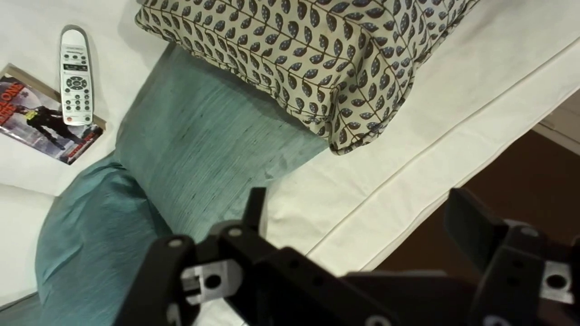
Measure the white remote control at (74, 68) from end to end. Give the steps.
Real span ≈ 17.0 cm
Endpoints: (71, 25), (79, 125)
Span in the image = √((79 − 71)² + (125 − 25)²) = 100 px
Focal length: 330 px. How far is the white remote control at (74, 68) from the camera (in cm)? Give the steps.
Depth = focal length × real span ÷ span in the image = 330 × 17.0 ÷ 100 = 56.1 cm
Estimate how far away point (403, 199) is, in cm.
60.1
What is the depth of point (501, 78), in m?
0.515
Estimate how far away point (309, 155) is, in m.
0.515
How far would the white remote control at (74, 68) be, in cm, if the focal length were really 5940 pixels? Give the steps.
Depth = focal length × real span ÷ span in the image = 5940 × 17.0 ÷ 100 = 1009.8 cm
